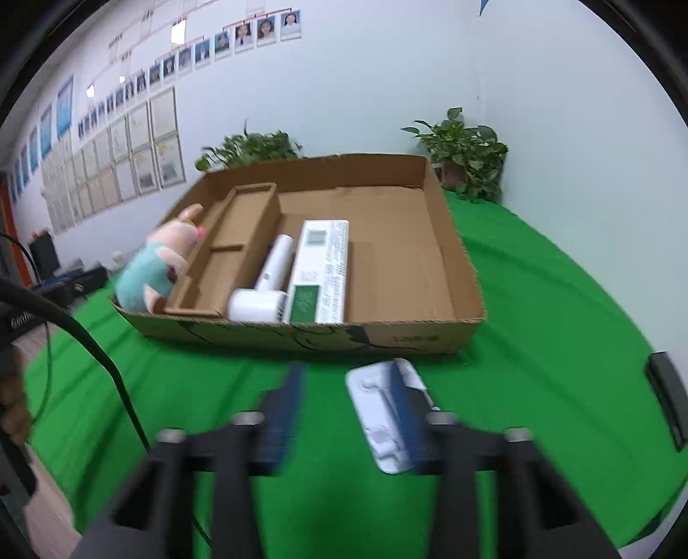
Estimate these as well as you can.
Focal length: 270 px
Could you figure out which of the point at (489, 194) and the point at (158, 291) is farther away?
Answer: point at (489, 194)
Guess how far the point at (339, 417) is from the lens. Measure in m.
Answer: 0.239
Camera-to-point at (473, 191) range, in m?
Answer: 0.908
